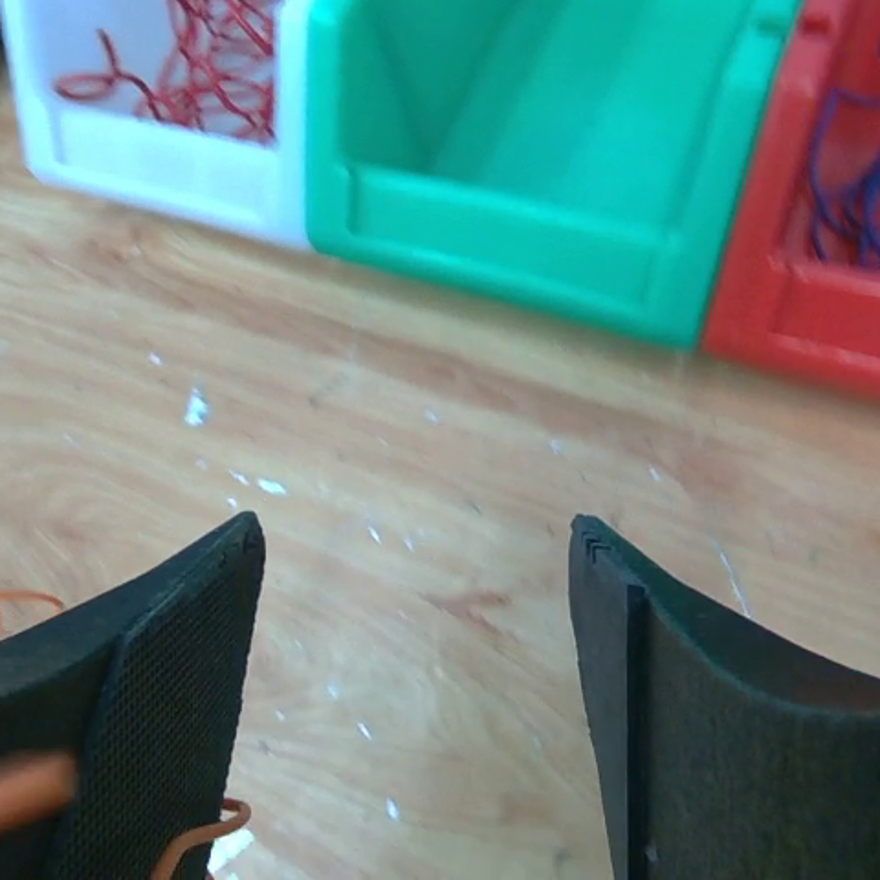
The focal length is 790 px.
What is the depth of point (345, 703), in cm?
21.5
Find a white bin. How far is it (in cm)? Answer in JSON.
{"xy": [220, 182], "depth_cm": 25.0}
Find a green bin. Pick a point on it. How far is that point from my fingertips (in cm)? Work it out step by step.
Where the fingertips would meet: pixel (417, 539), depth ≈ 14.9 cm
Green bin: pixel (534, 127), depth ≈ 28.0 cm
Forward = object depth - fingertip depth = 28.0 - 14.9 = 13.1 cm
Right of the fingertips ≈ 3.6 cm
Down from the fingertips ≈ -12.9 cm
Straight-line distance = √(forward² + right² + down²) = √(13.1² + 3.6² + (-12.9)²) = 18.7 cm
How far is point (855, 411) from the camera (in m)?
0.219
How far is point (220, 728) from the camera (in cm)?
12.2
